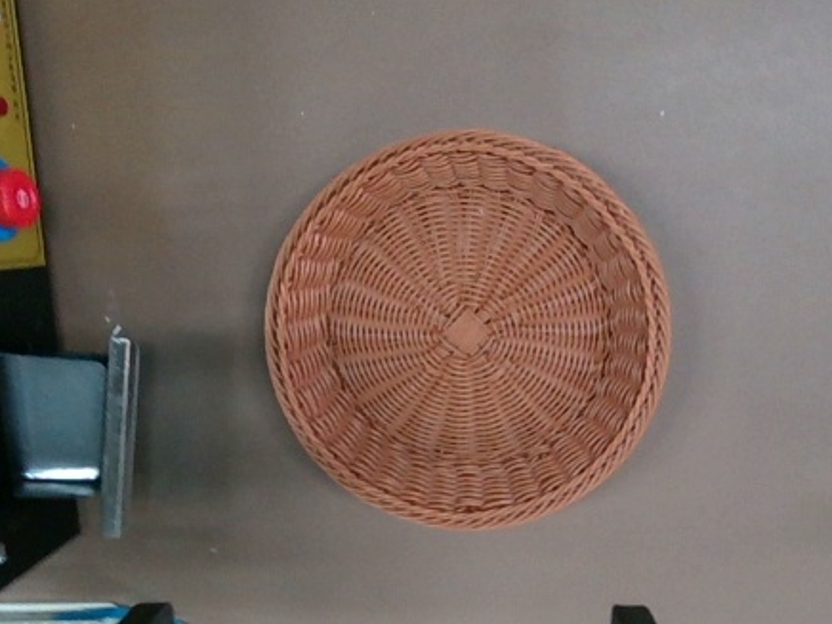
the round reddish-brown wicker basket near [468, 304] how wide About 11.4 in.
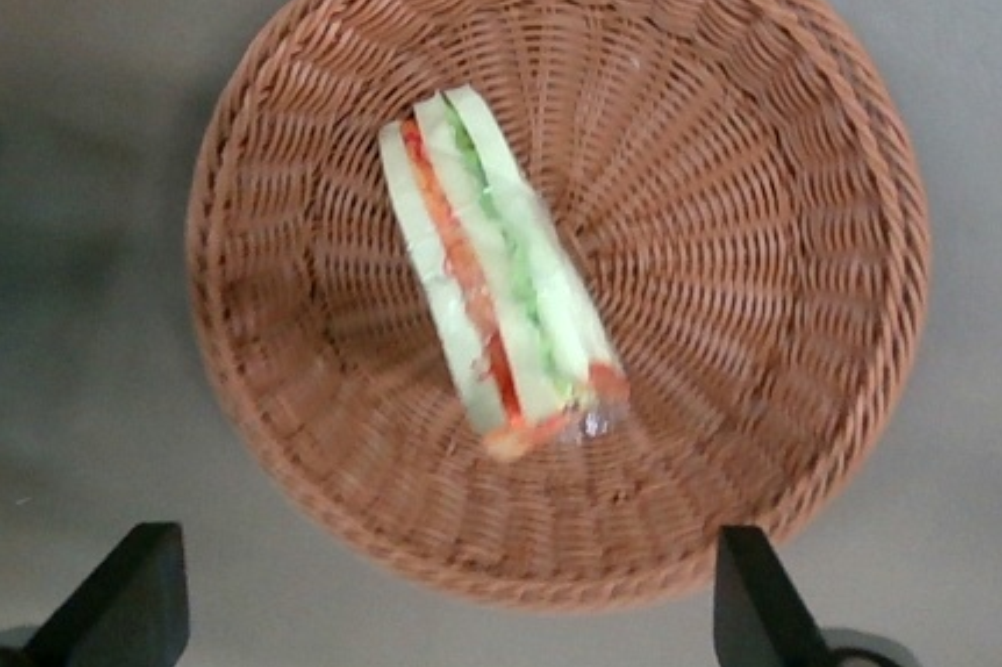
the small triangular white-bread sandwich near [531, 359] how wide About 2.0 in.
